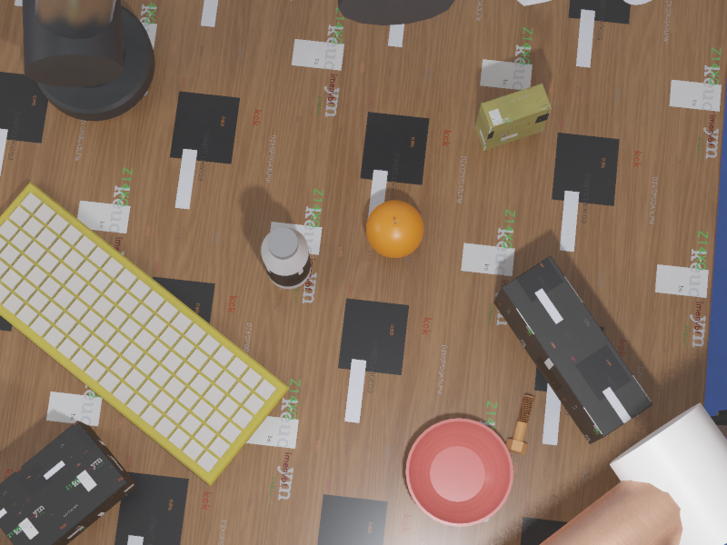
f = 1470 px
What's the camera depth reading for the spot at column 657, row 541? Give it in metres. Answer in JSON. -> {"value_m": 1.19}
Depth of the spot at column 496, row 109 from the viewer? Give it in metres. Answer in JSON. -> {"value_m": 1.52}
depth of the bowl at column 459, row 472
Give it in metres. Answer in JSON. -> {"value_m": 1.53}
